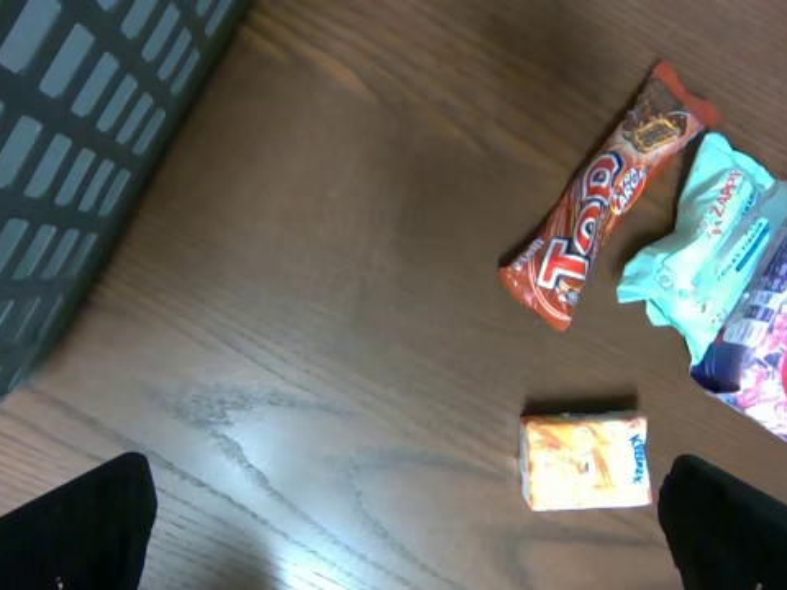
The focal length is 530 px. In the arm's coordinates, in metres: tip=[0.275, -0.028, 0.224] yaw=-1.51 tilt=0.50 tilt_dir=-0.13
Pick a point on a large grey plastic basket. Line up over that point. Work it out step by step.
Large grey plastic basket: at (35, 89)
Spot straight below the gripper: (365, 364)
Error right in the picture ~ -0.116 m
Error up in the picture ~ 0.104 m
Picture right, in the arm's axes = (cos(yaw), sin(yaw)) = (cos(-1.51), sin(-1.51)) = (0.061, -0.998)
Picture up, in the arm's axes = (-sin(yaw), cos(yaw)) = (0.998, 0.061)
Move = error right * picture right + error up * picture up = -0.116 * (0.061, -0.998) + 0.104 * (0.998, 0.061) = (0.097, 0.122) m
Target = tip + move = (0.275, -0.028) + (0.097, 0.122) = (0.372, 0.094) m
Length of the move = sqrt(0.097**2 + 0.122**2) = 0.156 m
Already lined up (within 0.02 m)? 0.156 >= 0.02, so no
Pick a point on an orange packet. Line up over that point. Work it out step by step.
Orange packet: at (669, 115)
Spot straight below the gripper: (365, 364)
Error right in the picture ~ 0.182 m
Error up in the picture ~ 0.153 m
Picture right, in the arm's axes = (cos(yaw), sin(yaw)) = (cos(-1.51), sin(-1.51)) = (0.061, -0.998)
Picture up, in the arm's axes = (-sin(yaw), cos(yaw)) = (0.998, 0.061)
Move = error right * picture right + error up * picture up = 0.182 * (0.061, -0.998) + 0.153 * (0.998, 0.061) = (0.164, -0.172) m
Target = tip + move = (0.275, -0.028) + (0.164, -0.172) = (0.439, -0.200) m
Length of the move = sqrt(0.164**2 + (-0.172)**2) = 0.238 m
Already lined up (within 0.02 m)? 0.238 >= 0.02, so no
